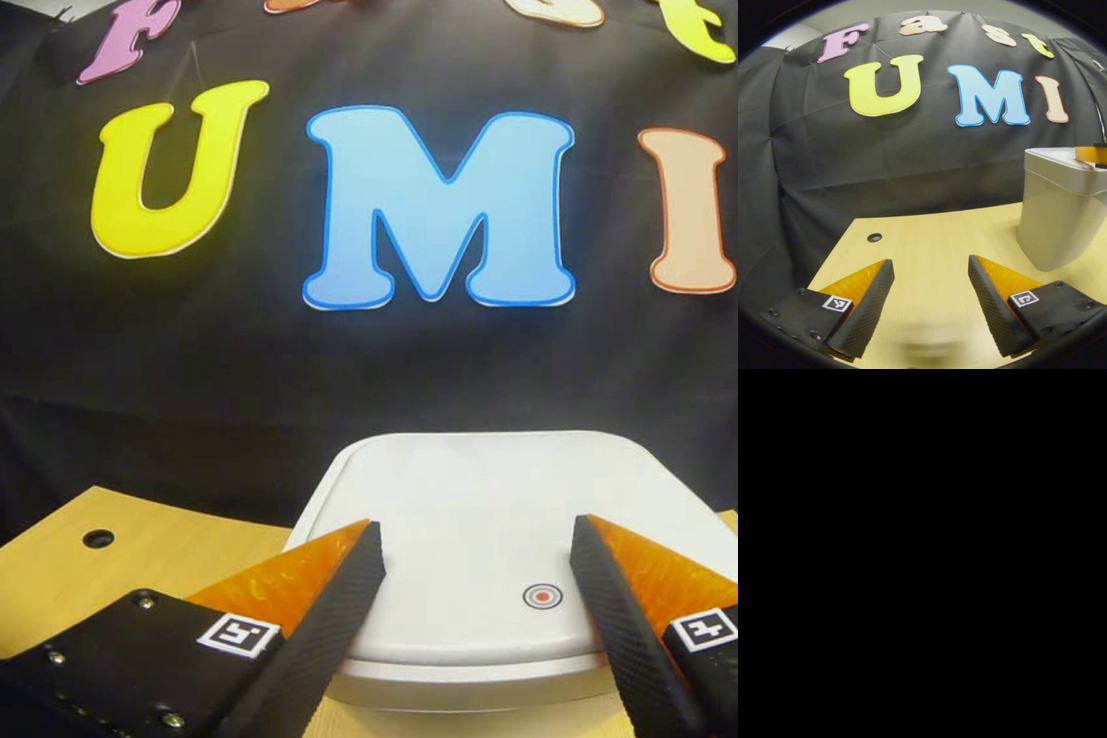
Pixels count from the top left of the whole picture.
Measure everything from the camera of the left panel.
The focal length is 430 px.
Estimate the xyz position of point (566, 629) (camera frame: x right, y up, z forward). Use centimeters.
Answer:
(5.3, -9.4, 9.3)

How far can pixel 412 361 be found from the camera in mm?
497

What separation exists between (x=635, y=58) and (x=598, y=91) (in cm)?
13.3

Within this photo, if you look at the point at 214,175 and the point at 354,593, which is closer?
the point at 354,593

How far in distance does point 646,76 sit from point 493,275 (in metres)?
0.468

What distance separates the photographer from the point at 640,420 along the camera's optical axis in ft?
1.585

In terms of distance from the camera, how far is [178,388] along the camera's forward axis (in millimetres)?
545

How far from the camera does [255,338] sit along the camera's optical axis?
1.690 ft

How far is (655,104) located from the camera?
0.379 metres

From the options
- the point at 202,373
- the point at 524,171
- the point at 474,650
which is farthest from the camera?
the point at 202,373

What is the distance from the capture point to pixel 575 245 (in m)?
0.446

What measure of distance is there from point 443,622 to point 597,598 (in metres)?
0.049

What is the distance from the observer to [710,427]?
469 millimetres

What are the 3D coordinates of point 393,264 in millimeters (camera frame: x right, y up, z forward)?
(25, 139, 473)

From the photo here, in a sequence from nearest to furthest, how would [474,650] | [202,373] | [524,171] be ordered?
[474,650], [524,171], [202,373]

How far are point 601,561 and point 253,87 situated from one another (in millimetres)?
670

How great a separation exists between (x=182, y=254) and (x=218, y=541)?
0.431 m

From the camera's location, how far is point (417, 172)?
1.465ft

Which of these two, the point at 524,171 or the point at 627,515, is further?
the point at 524,171

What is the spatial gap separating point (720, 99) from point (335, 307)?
2.433 feet

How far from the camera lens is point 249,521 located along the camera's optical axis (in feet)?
1.904

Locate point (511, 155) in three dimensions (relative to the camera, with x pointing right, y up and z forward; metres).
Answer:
(0.160, 0.304, 0.427)
